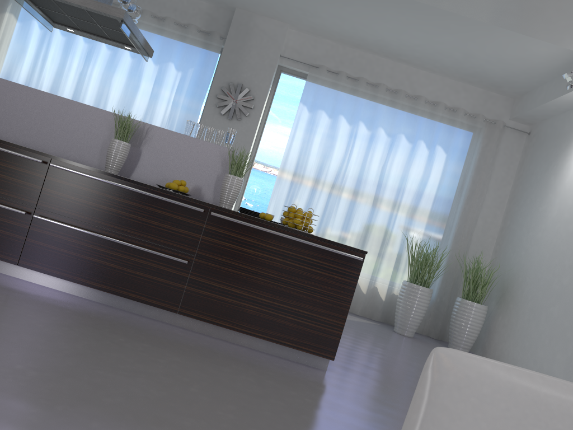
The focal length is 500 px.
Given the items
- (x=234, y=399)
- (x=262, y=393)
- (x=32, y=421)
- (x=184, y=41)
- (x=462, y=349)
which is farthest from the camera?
(x=184, y=41)

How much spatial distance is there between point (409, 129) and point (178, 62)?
3.26m

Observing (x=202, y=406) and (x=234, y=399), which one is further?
(x=234, y=399)

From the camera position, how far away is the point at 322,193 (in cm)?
677

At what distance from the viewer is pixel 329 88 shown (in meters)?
6.81

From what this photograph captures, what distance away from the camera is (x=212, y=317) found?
10.8 ft

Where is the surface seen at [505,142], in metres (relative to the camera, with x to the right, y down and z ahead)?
(3.04, -1.01, 6.91)

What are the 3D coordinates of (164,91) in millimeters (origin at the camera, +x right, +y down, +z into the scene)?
(-1657, -1680, 6756)

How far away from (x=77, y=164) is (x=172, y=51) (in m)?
3.98

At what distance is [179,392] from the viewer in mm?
2227

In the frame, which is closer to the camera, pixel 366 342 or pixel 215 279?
pixel 215 279

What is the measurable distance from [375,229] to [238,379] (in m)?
4.46

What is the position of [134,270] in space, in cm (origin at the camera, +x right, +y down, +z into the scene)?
(-101, 36, 328)

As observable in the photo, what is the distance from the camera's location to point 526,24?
173 inches

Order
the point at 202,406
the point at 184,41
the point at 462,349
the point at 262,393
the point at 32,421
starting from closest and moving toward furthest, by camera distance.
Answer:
the point at 32,421
the point at 202,406
the point at 262,393
the point at 462,349
the point at 184,41

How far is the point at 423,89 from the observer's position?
6896 millimetres

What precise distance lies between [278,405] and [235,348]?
0.85 m

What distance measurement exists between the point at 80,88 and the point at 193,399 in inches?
224

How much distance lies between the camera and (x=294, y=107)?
22.9 ft

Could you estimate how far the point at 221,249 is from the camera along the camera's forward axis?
330cm

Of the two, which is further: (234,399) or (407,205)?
(407,205)

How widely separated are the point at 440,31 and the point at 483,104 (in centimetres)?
171

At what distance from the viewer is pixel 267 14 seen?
6626mm
